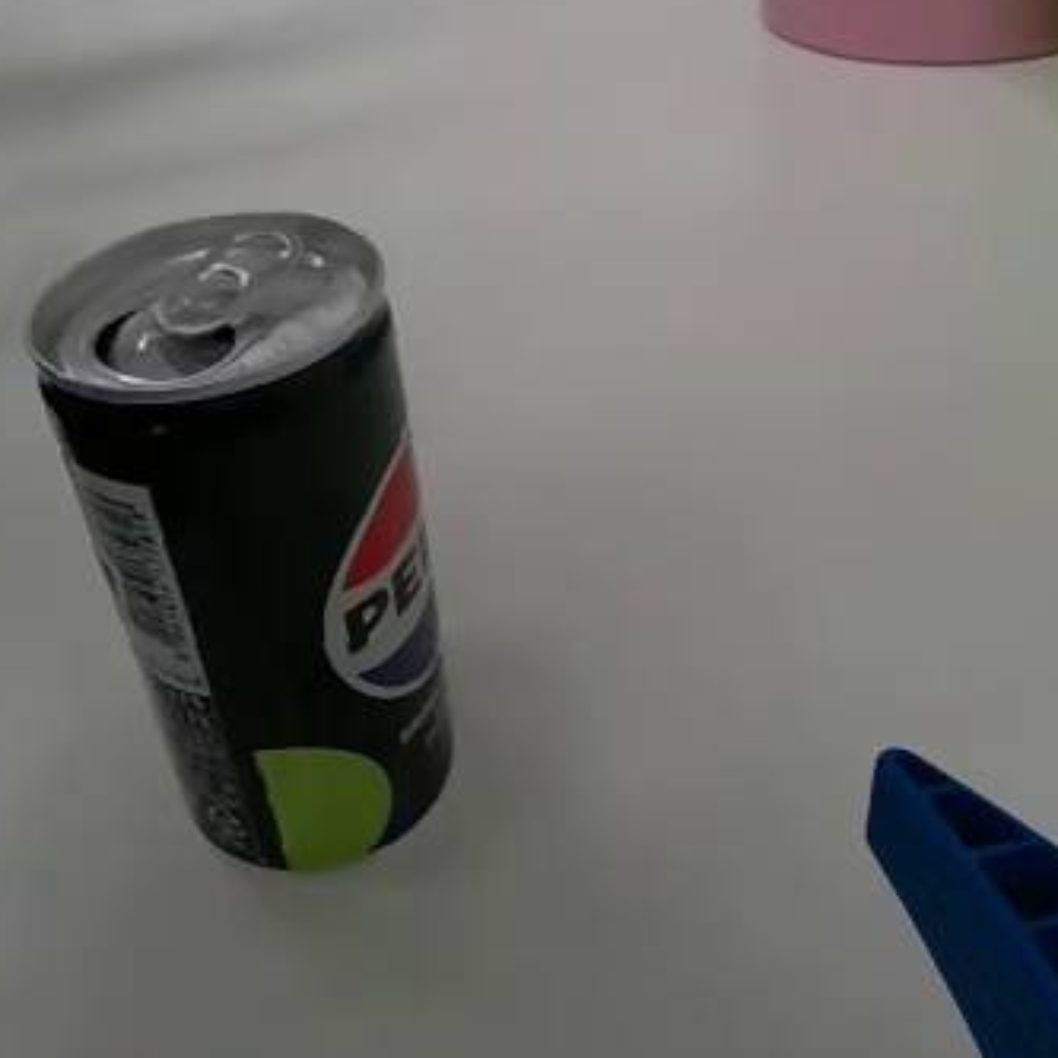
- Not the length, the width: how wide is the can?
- 0.050m
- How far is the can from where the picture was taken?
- 0.174m
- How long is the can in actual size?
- 0.112m
